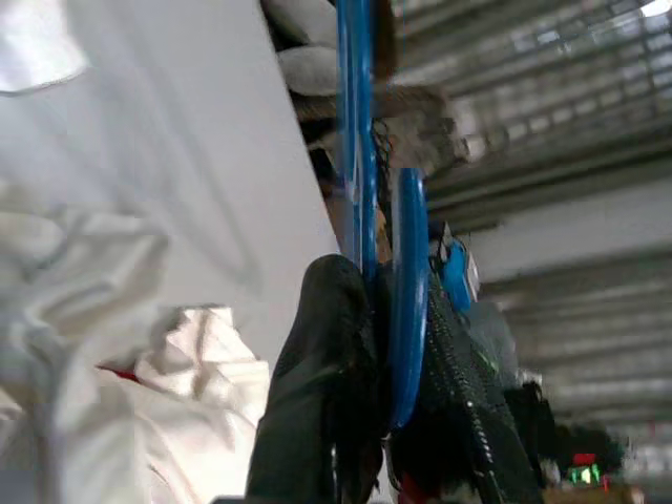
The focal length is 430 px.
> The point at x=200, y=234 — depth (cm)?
31 cm
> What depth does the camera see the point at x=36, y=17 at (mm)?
205 mm
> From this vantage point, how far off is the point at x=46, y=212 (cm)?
20 cm
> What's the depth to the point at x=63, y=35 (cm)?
23 cm
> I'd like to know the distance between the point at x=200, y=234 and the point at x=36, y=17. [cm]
16 cm
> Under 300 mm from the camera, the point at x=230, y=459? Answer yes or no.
Yes
